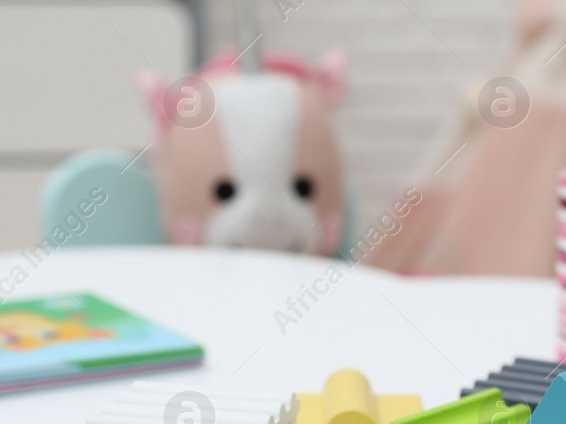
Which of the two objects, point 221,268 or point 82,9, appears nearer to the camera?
point 221,268

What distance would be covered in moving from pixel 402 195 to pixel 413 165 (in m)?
0.48

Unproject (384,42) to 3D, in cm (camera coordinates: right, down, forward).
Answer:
(24, -40, 255)

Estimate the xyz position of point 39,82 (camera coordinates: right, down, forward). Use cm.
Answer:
(-49, -26, 223)

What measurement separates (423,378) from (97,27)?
5.30ft

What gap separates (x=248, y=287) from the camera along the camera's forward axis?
1.06 meters

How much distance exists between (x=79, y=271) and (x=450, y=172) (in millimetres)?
1048

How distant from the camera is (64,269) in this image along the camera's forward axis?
1.12m

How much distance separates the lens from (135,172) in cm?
153

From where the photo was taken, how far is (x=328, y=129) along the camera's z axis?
149cm

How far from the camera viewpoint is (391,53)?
101 inches

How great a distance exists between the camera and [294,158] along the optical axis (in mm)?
1439

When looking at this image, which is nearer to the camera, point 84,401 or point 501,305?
point 84,401

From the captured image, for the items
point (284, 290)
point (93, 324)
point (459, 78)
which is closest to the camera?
point (93, 324)

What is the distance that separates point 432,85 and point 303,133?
3.95ft

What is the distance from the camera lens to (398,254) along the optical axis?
1979 mm

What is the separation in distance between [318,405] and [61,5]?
5.74ft

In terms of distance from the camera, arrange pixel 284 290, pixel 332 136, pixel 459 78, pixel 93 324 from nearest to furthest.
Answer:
1. pixel 93 324
2. pixel 284 290
3. pixel 332 136
4. pixel 459 78

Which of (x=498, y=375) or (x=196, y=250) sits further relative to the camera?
(x=196, y=250)

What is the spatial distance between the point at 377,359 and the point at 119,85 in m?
1.55

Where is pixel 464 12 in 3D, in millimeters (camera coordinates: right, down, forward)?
(433, -475, 2577)

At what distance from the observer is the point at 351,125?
8.42 feet

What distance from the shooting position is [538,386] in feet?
1.95
